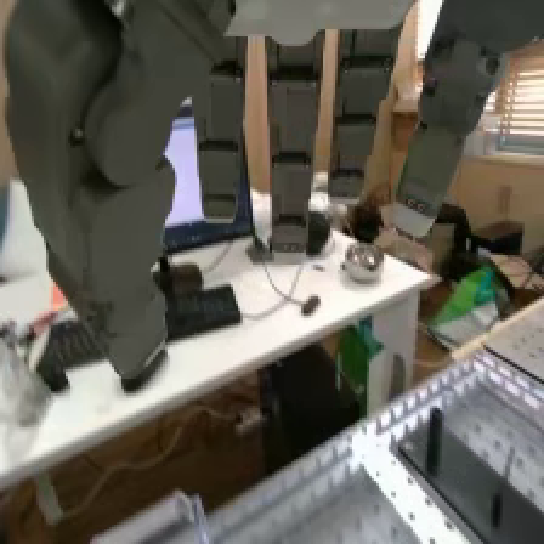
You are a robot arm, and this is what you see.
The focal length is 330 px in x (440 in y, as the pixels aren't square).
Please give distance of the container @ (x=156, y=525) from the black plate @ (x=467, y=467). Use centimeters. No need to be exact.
34 centimetres.
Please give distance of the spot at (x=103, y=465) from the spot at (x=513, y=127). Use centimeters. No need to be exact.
346 centimetres.
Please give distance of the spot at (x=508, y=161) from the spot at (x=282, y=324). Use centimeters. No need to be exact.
268 centimetres.
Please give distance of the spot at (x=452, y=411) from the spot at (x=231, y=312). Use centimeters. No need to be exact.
51 centimetres.
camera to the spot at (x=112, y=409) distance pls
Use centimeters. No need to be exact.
60 centimetres.
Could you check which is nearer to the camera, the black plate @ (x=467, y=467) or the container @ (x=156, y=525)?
The container.
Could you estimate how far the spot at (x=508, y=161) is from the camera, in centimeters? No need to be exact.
261 centimetres.
